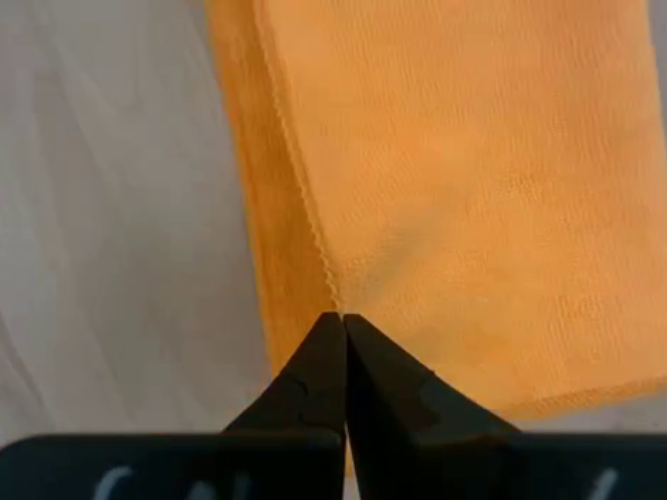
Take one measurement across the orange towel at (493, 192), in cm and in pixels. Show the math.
Real size ≈ 15.0 cm
Edge pixels: (250, 225), (666, 170)
Size in pixels = √((666 - 250)² + (225 - 170)²) = 420 px
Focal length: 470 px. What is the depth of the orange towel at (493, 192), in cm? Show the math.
Depth = focal length · real size / size in pixels = 470 · 15.0 / 420 = 16.8 cm
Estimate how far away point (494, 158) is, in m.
0.156
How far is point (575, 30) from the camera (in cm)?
15.7
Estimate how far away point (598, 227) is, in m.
0.161
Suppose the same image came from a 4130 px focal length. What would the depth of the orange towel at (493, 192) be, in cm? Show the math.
Depth = focal length · real size / size in pixels = 4130 · 15.0 / 420 = 147.5 cm
